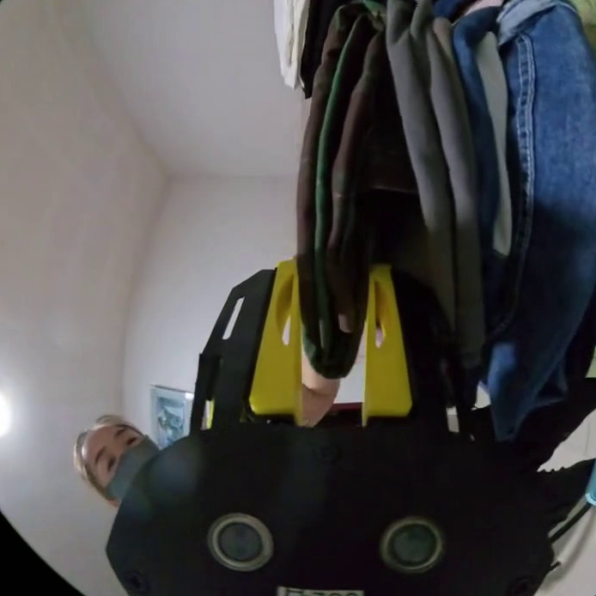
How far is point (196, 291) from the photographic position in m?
2.15

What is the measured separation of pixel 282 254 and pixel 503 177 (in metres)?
2.07

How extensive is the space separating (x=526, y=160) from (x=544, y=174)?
0.01m

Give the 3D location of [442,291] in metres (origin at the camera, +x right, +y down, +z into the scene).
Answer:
(0.055, -0.001, 0.082)

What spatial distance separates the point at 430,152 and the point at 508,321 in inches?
3.17

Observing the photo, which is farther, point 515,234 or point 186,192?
point 186,192

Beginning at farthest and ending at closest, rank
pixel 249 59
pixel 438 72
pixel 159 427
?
pixel 159 427, pixel 249 59, pixel 438 72

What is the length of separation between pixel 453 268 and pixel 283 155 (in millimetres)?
2165

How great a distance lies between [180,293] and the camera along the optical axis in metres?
2.16

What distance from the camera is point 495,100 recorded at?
54 millimetres

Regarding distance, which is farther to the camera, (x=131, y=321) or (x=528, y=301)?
(x=131, y=321)

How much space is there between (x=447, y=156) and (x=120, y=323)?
277.3 cm

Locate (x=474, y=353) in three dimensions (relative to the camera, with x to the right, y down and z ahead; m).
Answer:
(0.068, 0.025, 0.079)

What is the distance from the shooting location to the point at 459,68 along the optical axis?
5.4 centimetres

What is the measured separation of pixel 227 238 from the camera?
2202 millimetres

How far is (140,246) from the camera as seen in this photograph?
220.2 centimetres

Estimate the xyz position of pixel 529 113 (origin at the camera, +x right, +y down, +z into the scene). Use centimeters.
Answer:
(8.4, -6.6, 4.4)

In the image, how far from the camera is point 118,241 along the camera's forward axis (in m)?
1.87

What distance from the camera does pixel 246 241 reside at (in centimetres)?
217.5

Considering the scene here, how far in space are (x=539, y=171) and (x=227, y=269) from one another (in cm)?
223.0

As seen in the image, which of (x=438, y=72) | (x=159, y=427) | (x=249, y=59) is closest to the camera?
(x=438, y=72)

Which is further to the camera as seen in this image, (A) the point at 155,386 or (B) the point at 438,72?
(A) the point at 155,386

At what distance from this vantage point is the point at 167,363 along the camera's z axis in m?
2.06
